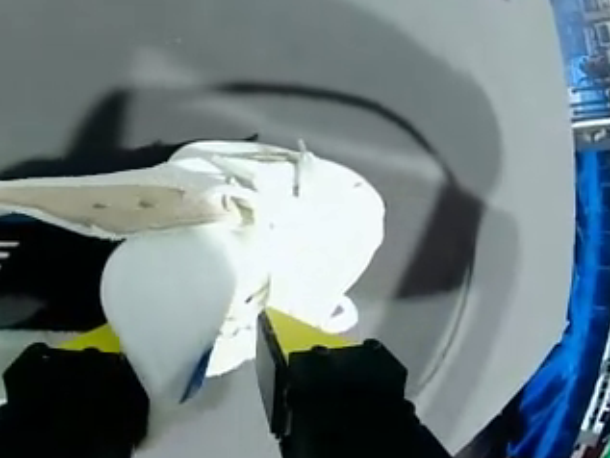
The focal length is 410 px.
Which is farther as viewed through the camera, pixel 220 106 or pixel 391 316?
pixel 391 316

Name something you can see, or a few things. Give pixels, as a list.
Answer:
- raised tongue (179, 279)

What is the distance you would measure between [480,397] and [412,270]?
27.5 cm

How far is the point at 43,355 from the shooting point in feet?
0.27

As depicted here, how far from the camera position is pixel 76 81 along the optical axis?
0.568 feet

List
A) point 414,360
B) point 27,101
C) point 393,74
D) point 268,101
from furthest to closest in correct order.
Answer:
point 414,360
point 393,74
point 268,101
point 27,101

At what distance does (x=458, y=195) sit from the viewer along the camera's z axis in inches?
14.89

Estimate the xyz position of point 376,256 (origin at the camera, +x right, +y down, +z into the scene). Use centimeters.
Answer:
(5.5, 2.2, 31.2)

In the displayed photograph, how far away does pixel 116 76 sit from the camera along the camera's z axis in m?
0.19

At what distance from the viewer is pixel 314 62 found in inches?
10.28

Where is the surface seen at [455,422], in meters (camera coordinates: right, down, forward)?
(0.197, 0.241, 0.445)

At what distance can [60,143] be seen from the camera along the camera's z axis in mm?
173

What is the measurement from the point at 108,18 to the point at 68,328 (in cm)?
16.2

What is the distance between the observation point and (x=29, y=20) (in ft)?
0.50

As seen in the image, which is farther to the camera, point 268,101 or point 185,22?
point 268,101

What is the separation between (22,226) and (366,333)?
257mm

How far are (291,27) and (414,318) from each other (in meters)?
0.26

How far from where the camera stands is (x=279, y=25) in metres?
0.24
